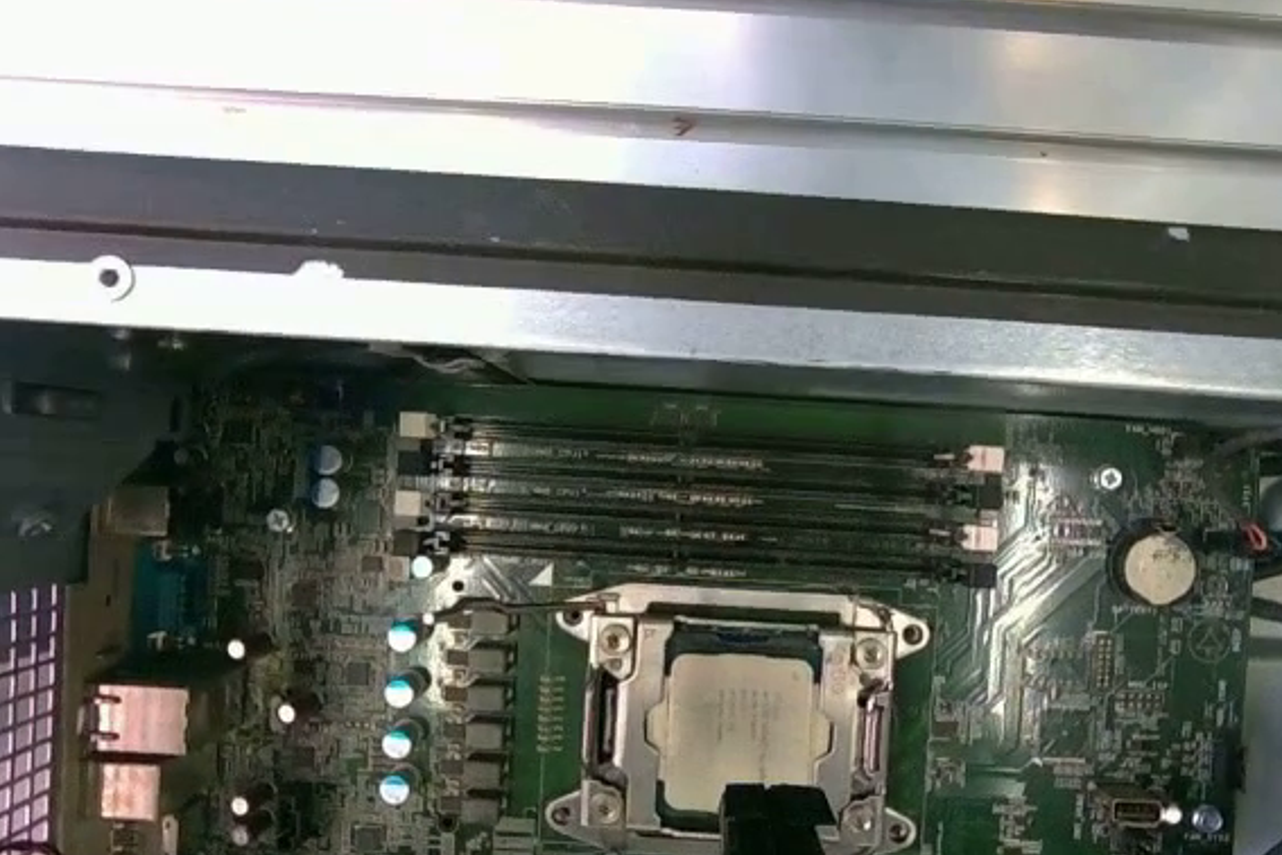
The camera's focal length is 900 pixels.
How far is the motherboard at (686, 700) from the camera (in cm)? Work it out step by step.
Actual size ≈ 30.8 cm
Opposite edges: (92, 690), (1240, 710)
Apparent size = sqrt((1240 - 92)^2 + (710 - 690)^2) = 1148 px
Distance = focal length * actual size / apparent size = 900 * 30.8 / 1148 = 24.1 cm
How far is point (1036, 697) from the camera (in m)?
0.254
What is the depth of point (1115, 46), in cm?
27.3
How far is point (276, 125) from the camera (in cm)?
26.9
